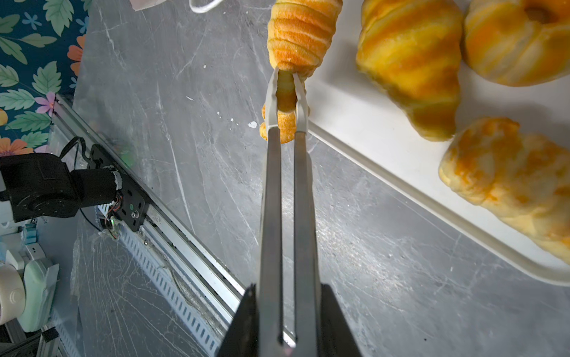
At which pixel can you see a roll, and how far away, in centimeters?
(525, 189), 15.5 centimeters

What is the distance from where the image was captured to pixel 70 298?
1.915ft

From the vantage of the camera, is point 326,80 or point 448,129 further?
point 326,80

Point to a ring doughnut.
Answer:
(536,19)

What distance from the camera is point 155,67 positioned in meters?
0.394

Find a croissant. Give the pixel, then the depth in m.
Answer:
(408, 49), 0.178 m

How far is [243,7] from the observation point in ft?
0.986

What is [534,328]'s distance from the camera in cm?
19.9

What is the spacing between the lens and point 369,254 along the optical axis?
0.255 metres

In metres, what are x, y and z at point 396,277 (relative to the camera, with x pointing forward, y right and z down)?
(0.245, 0.112, 0.092)

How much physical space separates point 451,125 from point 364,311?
0.194m

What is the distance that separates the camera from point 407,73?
7.26 inches

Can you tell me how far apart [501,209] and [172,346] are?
0.483 m

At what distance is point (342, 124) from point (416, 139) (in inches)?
2.80

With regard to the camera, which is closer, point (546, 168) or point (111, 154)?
point (546, 168)

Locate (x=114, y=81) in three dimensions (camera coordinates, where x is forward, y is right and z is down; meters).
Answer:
(0.455, -0.333, -0.179)

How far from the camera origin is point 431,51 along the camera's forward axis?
174 mm

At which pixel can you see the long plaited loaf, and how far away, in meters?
[305, 19], 0.151 meters

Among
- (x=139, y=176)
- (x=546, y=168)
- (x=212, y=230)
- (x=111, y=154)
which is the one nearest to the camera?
(x=546, y=168)

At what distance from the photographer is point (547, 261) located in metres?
0.188

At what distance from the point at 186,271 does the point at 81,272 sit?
347 millimetres
